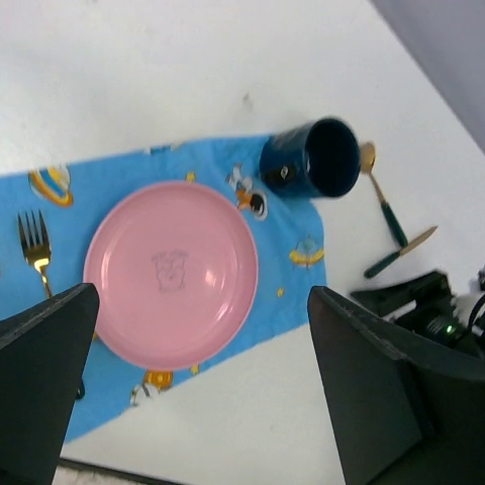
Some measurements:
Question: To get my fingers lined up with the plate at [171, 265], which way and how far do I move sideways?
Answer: Left by 4.6cm

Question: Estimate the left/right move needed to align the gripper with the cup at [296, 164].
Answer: Right by 8.8cm

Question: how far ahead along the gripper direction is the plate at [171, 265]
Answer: Approximately 17.8cm

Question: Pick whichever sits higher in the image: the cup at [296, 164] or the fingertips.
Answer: The cup at [296, 164]

